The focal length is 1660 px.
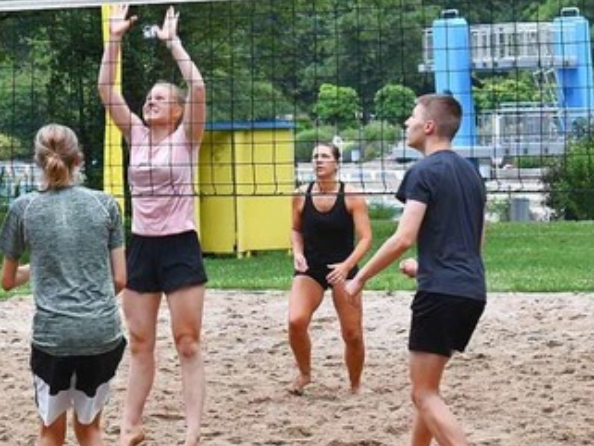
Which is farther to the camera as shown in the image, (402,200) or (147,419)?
(147,419)

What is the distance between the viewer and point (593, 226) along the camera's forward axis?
2468cm

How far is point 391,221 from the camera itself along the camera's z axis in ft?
90.2

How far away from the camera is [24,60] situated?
21681mm

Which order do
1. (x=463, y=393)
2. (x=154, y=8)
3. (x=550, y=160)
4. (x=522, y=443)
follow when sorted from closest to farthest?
(x=522, y=443) < (x=463, y=393) < (x=154, y=8) < (x=550, y=160)

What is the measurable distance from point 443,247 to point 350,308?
8.92ft

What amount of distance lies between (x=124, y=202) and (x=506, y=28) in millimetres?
5755

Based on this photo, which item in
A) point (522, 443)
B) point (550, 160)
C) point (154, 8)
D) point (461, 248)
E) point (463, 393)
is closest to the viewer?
point (461, 248)

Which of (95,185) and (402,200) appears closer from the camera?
(402,200)

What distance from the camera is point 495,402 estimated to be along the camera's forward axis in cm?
947

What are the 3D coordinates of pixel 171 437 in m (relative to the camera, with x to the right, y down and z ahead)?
(-0.65, 1.11, 8.65)

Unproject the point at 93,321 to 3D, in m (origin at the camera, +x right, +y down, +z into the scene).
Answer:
(-0.73, 0.35, 5.95)

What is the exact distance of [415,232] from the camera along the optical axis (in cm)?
682

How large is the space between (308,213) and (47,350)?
3.72 metres

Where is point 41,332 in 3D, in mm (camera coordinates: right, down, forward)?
(-916, 392, 5981)

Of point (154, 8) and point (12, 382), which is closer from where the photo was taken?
point (12, 382)

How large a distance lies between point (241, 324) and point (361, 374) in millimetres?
2683

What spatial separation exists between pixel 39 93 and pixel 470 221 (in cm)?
1526

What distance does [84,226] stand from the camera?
6.01 metres

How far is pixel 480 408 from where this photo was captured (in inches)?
367

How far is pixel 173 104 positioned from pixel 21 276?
5.30 ft

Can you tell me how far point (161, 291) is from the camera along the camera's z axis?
777cm

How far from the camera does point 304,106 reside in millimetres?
28135
